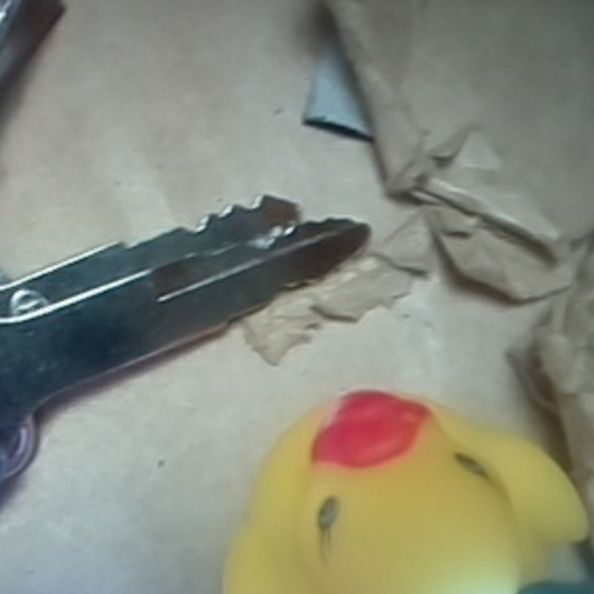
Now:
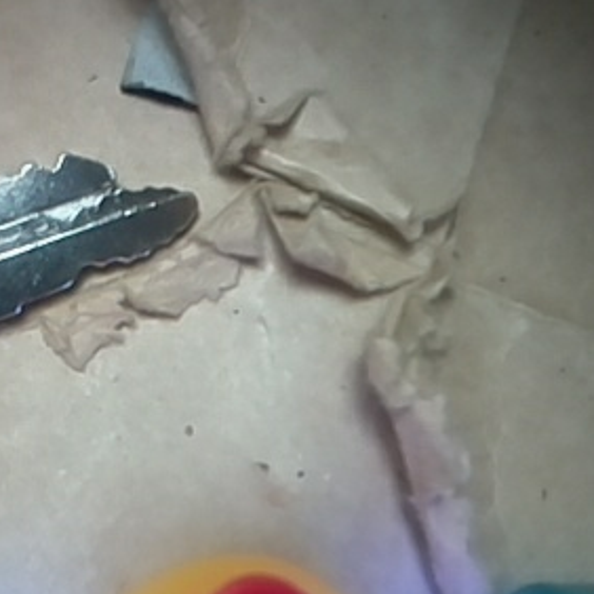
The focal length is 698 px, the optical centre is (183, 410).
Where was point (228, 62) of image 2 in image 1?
[404, 103]
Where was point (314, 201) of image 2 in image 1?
[477, 222]
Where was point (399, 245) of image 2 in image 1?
[546, 260]
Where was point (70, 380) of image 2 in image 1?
[267, 372]
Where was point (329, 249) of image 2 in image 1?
[493, 264]
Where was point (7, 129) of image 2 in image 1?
[207, 157]
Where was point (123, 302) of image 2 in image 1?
[312, 307]
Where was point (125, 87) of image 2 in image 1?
[307, 120]
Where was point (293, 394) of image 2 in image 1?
[457, 387]
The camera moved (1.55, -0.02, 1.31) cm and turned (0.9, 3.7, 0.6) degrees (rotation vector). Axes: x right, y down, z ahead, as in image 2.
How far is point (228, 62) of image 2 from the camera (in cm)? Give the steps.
Match in image 1: (404, 103)
Lens distortion: too large to triangulate
Estimated depth ~ 6.8 cm
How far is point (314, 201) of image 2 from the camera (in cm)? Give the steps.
Match in image 1: (477, 222)
Lens distortion: small
Corrected for the turn = (477, 222) rotated by (-0.9, -3.7, -0.6) degrees = (422, 235)
Shift in x = 422 - 314 = 108 px
Pixels from centre = 422 - 183 = 239 px
Depth = (focal length * move right - pixels from centre * move ahead) / shift = (698 * 1.55 - 239 * 1.31) / 108 = (1081.9 - 313.09) / 108 = 768.81 / 108 = 7.1 cm
